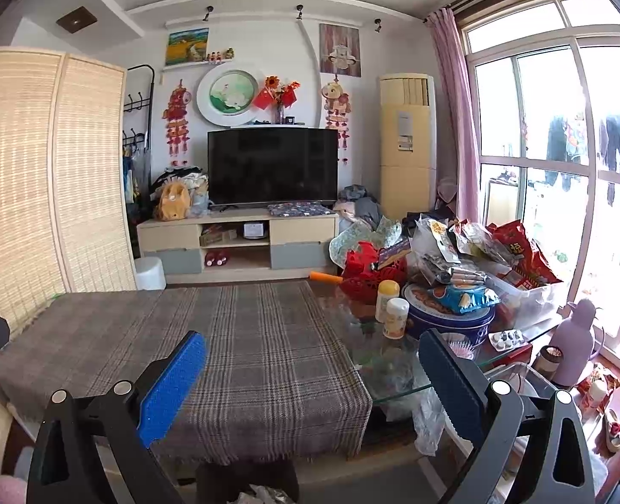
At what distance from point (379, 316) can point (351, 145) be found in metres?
1.962

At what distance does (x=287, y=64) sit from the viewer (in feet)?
6.266

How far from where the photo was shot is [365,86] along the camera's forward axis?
2070mm

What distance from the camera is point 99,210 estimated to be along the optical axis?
99.2 cm

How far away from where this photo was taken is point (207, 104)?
6.209 ft

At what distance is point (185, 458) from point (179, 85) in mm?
2544

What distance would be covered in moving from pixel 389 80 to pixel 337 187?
1056 millimetres

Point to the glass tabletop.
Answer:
(387,364)

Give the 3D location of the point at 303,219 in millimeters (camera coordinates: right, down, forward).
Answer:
(-42, -223, 1782)

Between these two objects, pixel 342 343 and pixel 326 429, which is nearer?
pixel 326 429

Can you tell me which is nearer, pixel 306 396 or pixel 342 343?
pixel 306 396

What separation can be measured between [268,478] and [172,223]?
168.0cm

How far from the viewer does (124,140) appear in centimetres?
179.0

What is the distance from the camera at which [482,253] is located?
0.620m

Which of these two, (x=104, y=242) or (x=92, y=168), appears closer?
(x=92, y=168)

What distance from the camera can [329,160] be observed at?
211.3cm

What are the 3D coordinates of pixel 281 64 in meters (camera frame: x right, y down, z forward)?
(-0.255, -1.665, 1.902)

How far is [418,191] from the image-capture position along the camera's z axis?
1.884 m
